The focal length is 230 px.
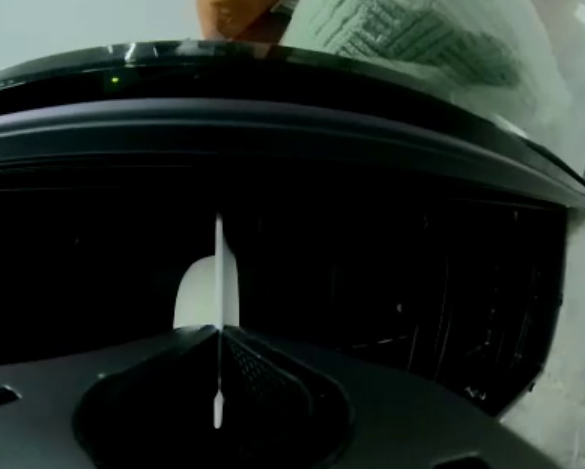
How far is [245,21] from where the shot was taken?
29.7 cm

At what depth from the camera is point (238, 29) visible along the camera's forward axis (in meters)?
0.303

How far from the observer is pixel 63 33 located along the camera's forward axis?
1.085 ft

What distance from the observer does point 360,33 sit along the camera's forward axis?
8.72 inches

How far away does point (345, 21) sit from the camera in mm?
213

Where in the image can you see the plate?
[220, 262]
